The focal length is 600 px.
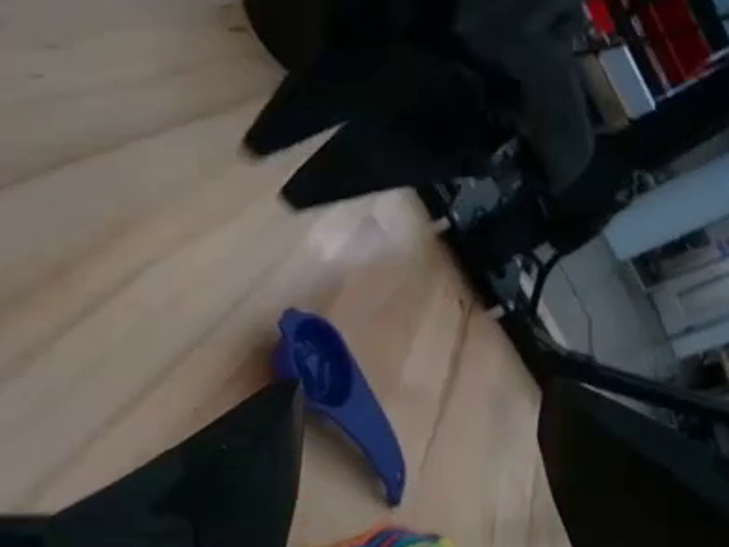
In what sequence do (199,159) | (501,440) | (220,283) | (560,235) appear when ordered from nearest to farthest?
1. (220,283)
2. (199,159)
3. (501,440)
4. (560,235)

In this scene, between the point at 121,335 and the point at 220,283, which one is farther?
the point at 220,283

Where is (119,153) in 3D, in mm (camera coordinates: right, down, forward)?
(-118, -58, 295)

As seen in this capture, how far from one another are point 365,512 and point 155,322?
0.15 meters

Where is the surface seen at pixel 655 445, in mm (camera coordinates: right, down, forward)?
(37, 22, 74)

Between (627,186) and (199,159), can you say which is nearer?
(199,159)

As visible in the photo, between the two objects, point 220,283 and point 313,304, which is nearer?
point 220,283

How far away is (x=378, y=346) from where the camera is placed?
0.41 m

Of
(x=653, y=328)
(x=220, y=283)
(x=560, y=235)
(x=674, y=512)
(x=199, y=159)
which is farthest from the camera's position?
(x=653, y=328)

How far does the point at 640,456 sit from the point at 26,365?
8.12 inches

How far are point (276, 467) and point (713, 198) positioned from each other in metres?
5.28

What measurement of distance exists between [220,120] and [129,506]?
1.128 feet

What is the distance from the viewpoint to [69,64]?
0.965 feet

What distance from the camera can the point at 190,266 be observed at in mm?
299

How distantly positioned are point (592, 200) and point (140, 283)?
410mm

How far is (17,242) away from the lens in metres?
0.23

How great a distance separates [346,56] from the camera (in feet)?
0.88

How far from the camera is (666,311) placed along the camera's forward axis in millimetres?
4764

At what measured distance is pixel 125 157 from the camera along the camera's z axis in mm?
296

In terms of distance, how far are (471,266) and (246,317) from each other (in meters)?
0.34

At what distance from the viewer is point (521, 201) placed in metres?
0.59

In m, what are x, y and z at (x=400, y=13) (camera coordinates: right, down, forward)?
(0.015, -0.105, 0.249)

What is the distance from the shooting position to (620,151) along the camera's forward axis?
1.707 ft
